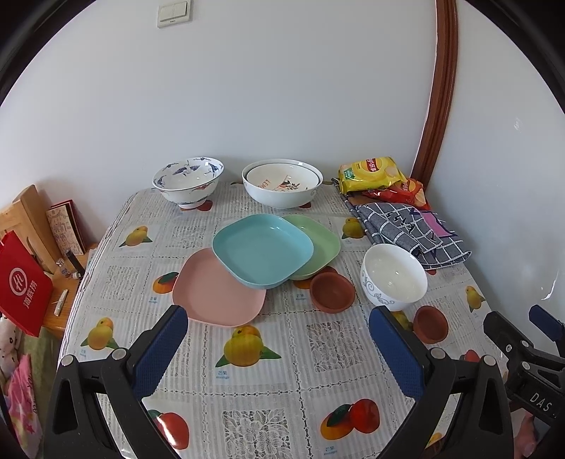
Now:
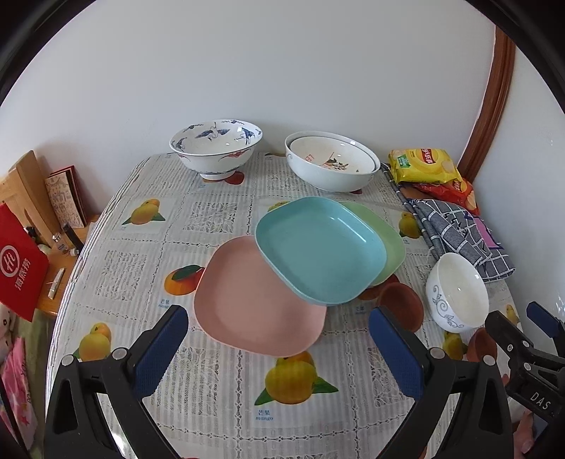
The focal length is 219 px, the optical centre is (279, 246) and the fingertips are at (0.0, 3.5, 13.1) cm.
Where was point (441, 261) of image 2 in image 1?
[370, 251]
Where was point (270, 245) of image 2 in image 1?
[226, 252]
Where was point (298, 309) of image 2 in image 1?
[247, 296]
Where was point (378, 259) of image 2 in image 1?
[306, 252]
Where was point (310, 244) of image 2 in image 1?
[255, 249]
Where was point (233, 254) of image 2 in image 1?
[200, 262]
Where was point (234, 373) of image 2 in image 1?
[201, 344]
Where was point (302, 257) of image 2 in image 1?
[249, 258]
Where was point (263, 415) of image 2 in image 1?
[221, 375]
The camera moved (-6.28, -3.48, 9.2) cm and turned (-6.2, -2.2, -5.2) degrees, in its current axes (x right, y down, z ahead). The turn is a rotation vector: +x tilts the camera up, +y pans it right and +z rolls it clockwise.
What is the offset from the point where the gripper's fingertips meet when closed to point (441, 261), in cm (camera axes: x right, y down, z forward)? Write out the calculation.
Match in image 1: (370, 251)
Lens distortion: too large to triangulate
Depth ≈ 24.6 cm
Right of the camera ≈ 23.0 cm
Down from the camera ≈ 2.2 cm
From the fingertips = (right, down, depth) - fingertips = (23.0, 2.2, 24.6) - (0.0, 3.5, 13.1) = (23.0, -1.3, 11.5) cm
If I closed now, would that point be between the fingertips? no
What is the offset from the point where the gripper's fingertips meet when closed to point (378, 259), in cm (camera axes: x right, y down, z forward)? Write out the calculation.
Match in image 1: (306, 252)
Lens distortion: too large to triangulate
Depth ≈ 24.2 cm
Right of the camera ≈ 11.9 cm
Down from the camera ≈ 1.6 cm
From the fingertips = (right, down, depth) - fingertips = (11.9, 1.6, 24.2) - (0.0, 3.5, 13.1) = (11.9, -1.9, 11.1) cm
If I closed now, would that point be between the fingertips? no
